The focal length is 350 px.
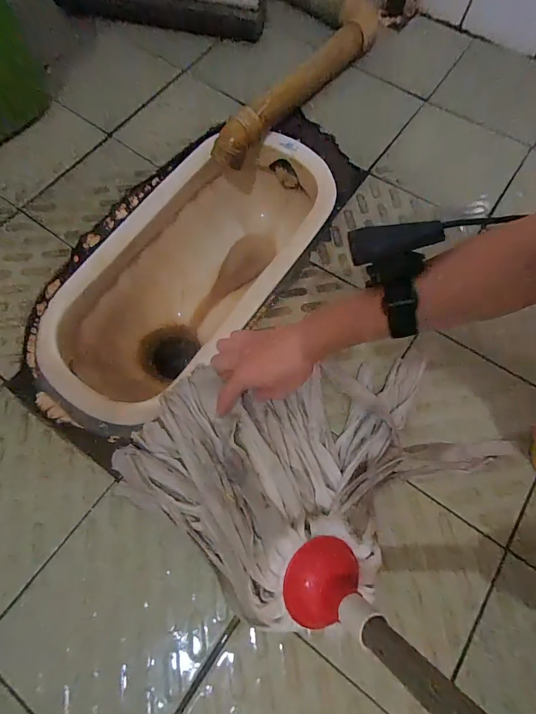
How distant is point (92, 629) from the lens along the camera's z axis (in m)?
0.367

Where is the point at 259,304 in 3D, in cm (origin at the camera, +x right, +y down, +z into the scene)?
(-1.2, -7.7, 51.7)

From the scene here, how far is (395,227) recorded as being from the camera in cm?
28.2

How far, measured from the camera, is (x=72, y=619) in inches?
14.50

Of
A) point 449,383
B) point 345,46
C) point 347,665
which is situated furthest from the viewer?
point 345,46

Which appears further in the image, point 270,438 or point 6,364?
point 6,364

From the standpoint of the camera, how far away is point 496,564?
38.1 cm

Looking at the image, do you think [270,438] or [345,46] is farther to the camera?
[345,46]

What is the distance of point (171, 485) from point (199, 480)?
0.030 metres

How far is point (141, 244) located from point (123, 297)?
9.7cm

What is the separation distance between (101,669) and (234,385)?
1.032 ft

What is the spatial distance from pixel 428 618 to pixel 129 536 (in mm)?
325

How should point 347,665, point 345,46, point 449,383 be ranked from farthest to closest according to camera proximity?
point 345,46
point 449,383
point 347,665

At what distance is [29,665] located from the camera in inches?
13.96

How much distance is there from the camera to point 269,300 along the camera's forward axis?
50.6 centimetres

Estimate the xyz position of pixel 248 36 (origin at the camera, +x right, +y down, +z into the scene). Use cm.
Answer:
(-3.5, -57.9, 63.9)

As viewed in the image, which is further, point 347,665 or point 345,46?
point 345,46

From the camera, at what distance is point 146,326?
651mm

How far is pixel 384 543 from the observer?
0.388 metres

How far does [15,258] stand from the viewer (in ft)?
1.687

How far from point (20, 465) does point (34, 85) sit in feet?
1.937

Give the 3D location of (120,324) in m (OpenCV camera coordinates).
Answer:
(-0.250, -0.055, 0.603)

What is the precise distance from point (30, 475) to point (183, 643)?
0.253 m
